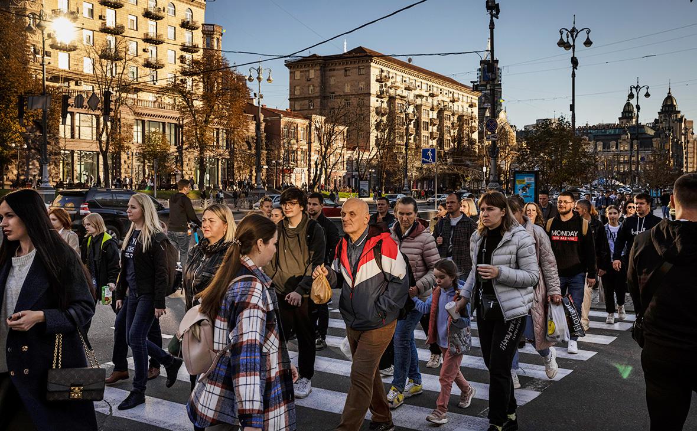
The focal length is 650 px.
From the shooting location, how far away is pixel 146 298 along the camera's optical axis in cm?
654

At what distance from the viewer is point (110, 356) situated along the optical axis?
8.50 m

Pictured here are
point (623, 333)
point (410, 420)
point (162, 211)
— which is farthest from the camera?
point (162, 211)

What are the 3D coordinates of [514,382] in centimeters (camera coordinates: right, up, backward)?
(184, -185, -716)

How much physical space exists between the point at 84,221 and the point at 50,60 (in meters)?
59.0

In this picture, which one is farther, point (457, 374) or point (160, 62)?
point (160, 62)

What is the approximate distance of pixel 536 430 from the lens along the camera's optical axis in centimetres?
589

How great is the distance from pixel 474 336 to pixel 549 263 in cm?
331

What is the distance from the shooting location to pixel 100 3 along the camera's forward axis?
65.2 metres

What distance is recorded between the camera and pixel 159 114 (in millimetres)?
66562

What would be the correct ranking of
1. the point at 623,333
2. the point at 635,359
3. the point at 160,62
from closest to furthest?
the point at 635,359, the point at 623,333, the point at 160,62

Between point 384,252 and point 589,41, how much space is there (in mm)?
33420

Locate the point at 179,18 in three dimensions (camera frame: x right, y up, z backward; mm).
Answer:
(-19365, 22609, -74062)

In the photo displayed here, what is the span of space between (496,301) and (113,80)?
54.5 metres

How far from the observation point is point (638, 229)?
10.8m

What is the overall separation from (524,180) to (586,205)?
14.2m

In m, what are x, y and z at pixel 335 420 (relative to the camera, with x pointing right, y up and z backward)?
(-0.13, -1.95, -6.16)

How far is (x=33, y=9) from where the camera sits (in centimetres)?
5453

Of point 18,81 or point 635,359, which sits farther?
point 18,81

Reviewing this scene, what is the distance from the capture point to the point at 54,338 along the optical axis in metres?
3.89

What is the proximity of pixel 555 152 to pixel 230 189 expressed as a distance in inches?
1337

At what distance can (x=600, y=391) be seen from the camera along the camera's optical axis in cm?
709

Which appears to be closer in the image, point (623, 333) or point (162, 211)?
point (623, 333)
